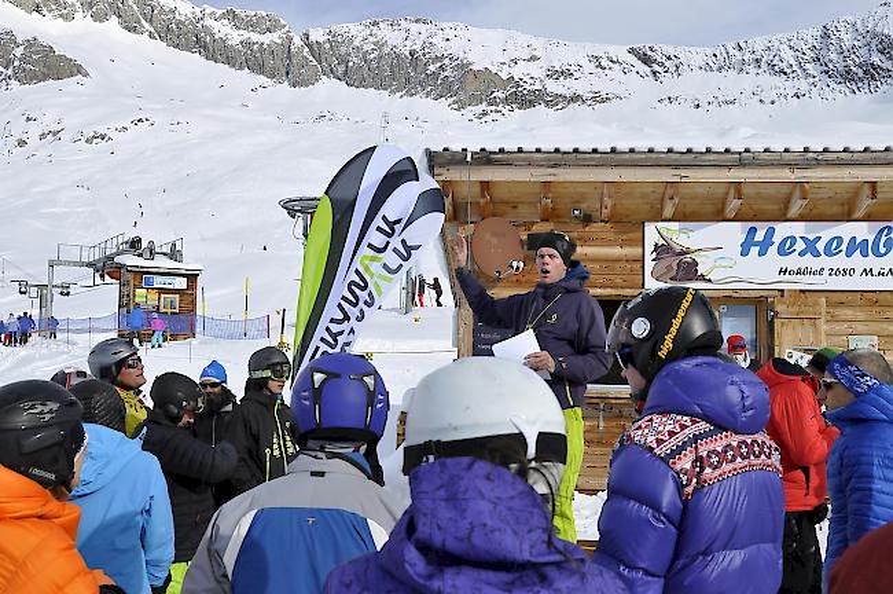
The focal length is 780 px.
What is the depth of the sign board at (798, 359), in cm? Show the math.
Edges: (785, 352), (812, 355)
True span ≈ 34.2 cm
Span in the image = √((812 − 785)² + (355 − 352)²) = 27 px
Distance from the camera = focal length × true span ÷ span in the image = 780 × 34.2 ÷ 27 = 988.0 cm
